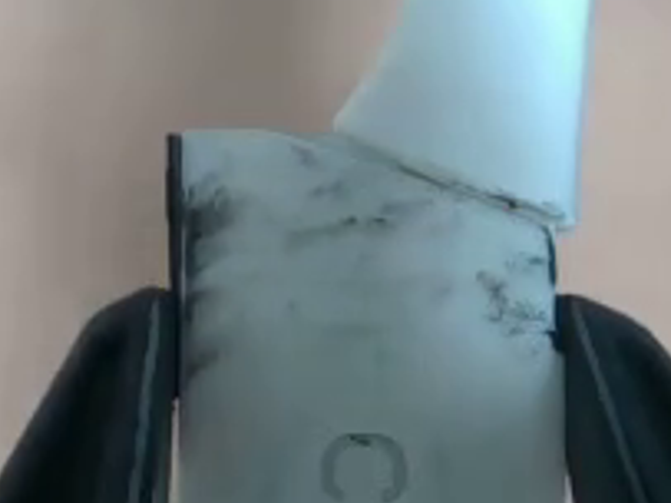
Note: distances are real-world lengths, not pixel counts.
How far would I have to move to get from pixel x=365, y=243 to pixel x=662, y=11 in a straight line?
about 0.261 m
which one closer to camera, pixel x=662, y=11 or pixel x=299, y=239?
pixel x=299, y=239
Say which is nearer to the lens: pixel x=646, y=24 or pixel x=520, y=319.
pixel x=520, y=319
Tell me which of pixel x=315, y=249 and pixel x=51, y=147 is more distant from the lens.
pixel x=51, y=147
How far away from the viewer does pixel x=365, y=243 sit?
about 0.150 m
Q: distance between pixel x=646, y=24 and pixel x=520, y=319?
about 0.254 m
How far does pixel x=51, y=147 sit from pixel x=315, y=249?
about 0.233 m
